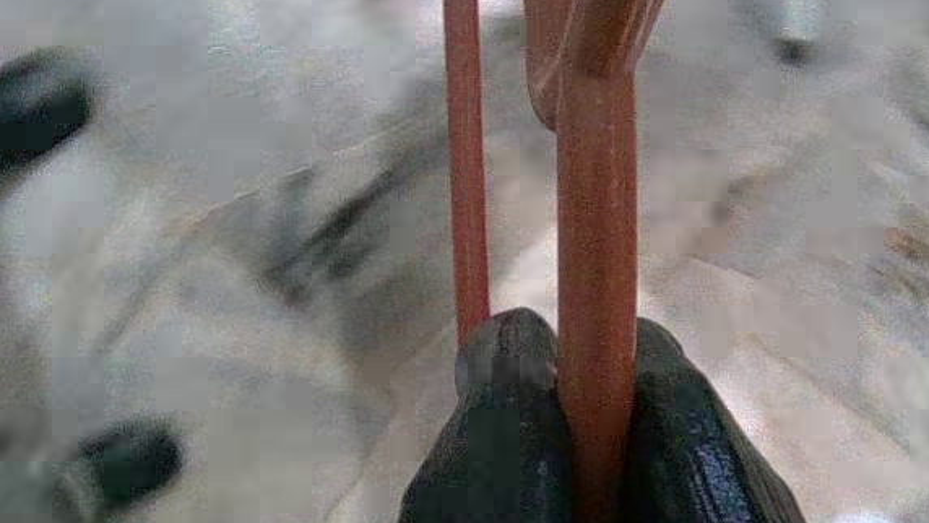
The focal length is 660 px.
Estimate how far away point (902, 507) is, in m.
0.865
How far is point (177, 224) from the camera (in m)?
0.603
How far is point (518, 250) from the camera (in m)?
0.695
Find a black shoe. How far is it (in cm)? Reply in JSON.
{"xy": [44, 86], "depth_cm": 54.5}
